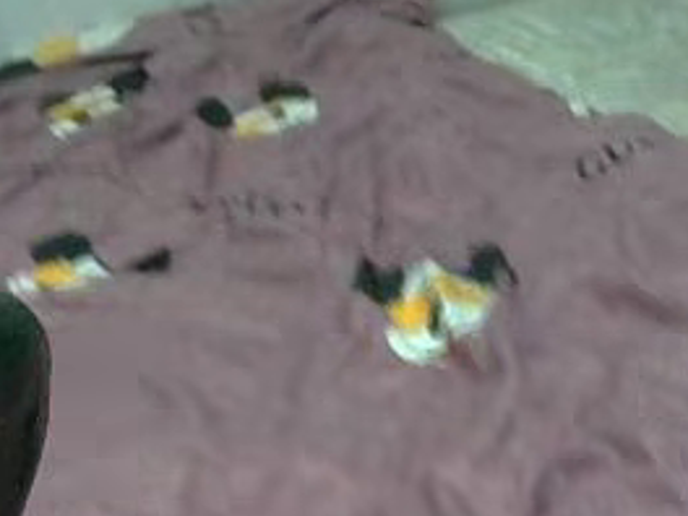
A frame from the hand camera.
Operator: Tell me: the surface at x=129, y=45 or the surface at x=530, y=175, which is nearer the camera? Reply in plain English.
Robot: That would be the surface at x=530, y=175.
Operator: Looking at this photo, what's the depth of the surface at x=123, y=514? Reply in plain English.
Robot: Looks like 0.553 m.
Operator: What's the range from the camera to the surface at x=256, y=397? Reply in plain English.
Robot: I'd say 0.635 m.
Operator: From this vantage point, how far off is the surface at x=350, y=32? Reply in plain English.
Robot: Roughly 1.287 m from the viewpoint.
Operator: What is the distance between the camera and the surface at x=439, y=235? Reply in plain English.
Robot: I'd estimate 0.783 m.
